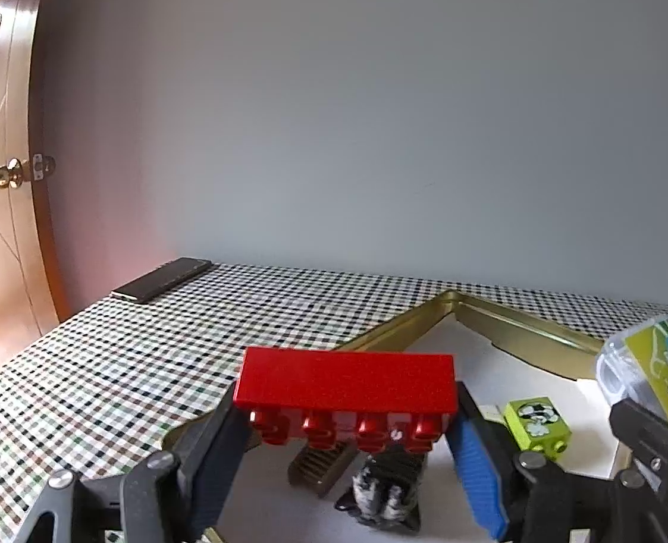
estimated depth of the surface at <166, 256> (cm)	61.5
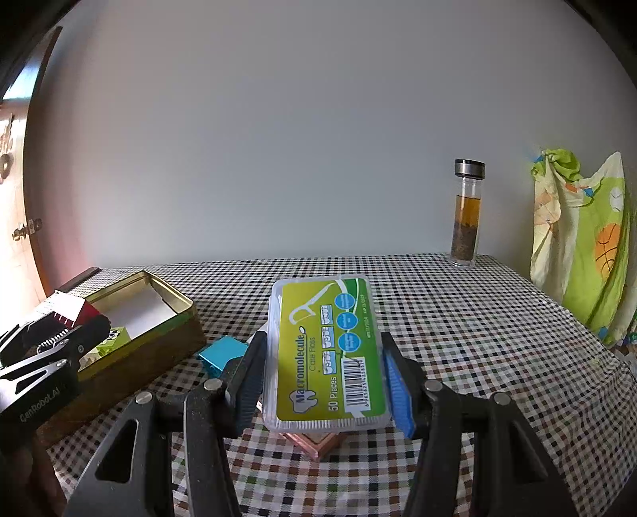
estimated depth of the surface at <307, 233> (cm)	47.5
